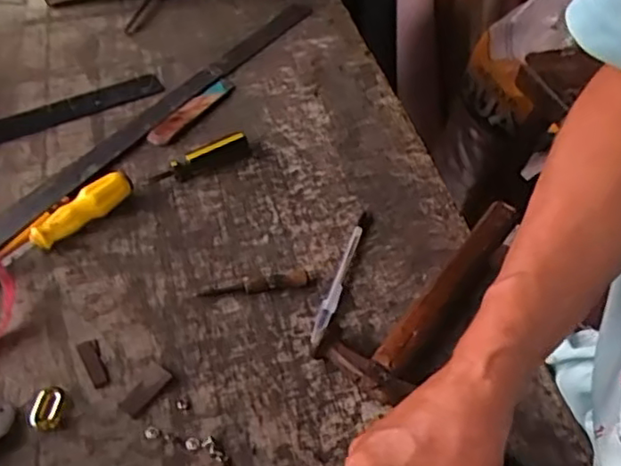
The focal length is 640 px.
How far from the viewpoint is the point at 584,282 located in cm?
35.1

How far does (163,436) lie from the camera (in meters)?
0.463

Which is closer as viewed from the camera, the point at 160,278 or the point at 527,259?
the point at 527,259

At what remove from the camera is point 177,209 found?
62.5 cm

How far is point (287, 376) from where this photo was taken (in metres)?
0.501

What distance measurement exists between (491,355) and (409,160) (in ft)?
1.222

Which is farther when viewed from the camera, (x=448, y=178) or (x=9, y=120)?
(x=448, y=178)

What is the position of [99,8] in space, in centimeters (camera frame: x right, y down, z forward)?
(-28.8, -30.6, 87.7)

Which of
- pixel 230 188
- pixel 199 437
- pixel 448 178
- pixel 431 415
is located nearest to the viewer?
pixel 431 415

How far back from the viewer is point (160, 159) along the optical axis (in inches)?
26.50

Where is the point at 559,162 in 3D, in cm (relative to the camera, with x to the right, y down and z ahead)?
(14.5, -4.1, 37.2)

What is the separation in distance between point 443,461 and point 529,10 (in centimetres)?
140.8

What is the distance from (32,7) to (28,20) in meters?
0.040

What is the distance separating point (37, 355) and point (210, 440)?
164 mm

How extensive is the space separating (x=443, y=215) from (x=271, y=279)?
0.188 metres

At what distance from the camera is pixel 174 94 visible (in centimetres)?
74.0

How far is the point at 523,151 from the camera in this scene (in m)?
1.503

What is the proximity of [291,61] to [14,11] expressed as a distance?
40.7 centimetres

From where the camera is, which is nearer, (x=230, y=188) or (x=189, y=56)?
(x=230, y=188)

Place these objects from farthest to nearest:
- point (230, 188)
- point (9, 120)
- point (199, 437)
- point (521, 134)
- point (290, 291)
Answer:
point (521, 134) > point (9, 120) > point (230, 188) > point (290, 291) > point (199, 437)

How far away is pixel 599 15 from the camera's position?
333 mm

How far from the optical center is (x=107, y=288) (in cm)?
55.7

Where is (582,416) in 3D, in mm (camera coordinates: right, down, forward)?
(195, 132, 457)
